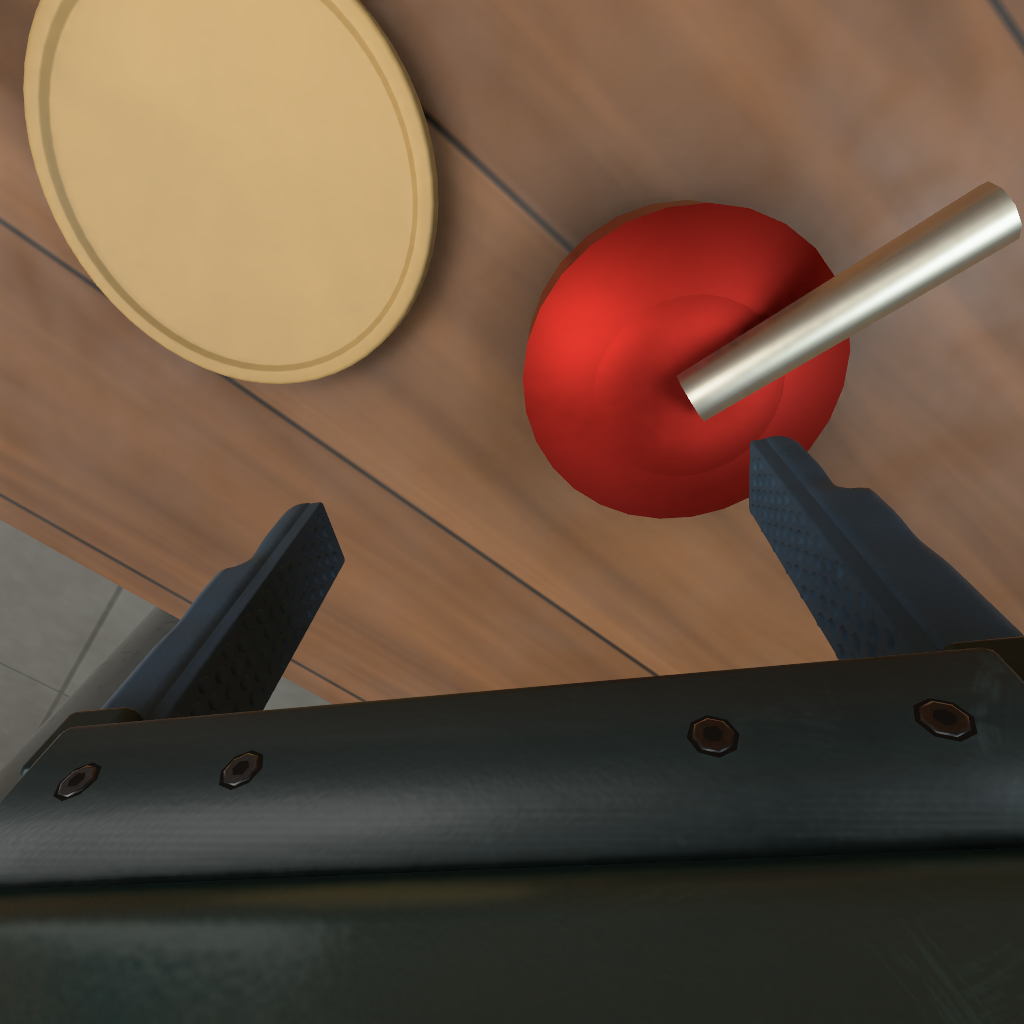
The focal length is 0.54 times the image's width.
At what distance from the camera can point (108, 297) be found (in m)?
0.201

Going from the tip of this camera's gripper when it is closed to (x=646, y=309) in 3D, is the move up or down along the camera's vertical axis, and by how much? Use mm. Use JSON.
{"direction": "up", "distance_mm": 55}

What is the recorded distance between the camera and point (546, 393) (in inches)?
7.17

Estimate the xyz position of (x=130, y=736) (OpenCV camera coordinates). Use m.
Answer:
(-0.047, 0.028, 0.071)

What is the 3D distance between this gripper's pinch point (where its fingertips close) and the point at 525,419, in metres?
0.083

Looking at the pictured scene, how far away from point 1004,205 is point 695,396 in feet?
0.252

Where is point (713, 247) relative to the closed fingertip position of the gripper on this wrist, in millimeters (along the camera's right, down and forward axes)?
(50, -70, 4)

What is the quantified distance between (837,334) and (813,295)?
12 mm

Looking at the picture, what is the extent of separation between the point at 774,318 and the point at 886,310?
26mm

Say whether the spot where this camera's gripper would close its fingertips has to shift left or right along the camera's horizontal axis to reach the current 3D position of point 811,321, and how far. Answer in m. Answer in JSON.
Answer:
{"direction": "right", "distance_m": 0.072}

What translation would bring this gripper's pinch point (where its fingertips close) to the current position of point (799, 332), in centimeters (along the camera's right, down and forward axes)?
(6.9, -4.5, -0.4)

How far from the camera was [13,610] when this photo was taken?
56.34 inches

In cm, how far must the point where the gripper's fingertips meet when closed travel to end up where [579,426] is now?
4.2

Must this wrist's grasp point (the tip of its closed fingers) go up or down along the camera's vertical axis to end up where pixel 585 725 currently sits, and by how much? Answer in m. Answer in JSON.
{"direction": "down", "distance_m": 0.024}

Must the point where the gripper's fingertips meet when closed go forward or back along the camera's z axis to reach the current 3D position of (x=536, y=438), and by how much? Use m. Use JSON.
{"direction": "forward", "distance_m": 0.041}

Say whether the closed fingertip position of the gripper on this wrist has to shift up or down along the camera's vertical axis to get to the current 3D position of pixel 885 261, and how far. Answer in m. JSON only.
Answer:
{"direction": "up", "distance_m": 0.059}

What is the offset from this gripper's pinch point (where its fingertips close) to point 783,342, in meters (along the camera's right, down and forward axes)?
(0.066, -0.043, -0.002)

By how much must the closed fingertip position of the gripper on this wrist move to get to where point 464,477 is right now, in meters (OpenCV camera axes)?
(-0.025, -0.013, 0.090)

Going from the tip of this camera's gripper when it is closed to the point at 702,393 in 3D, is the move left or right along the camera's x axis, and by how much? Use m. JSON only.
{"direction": "right", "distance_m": 0.048}

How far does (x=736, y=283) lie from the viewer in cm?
15.8
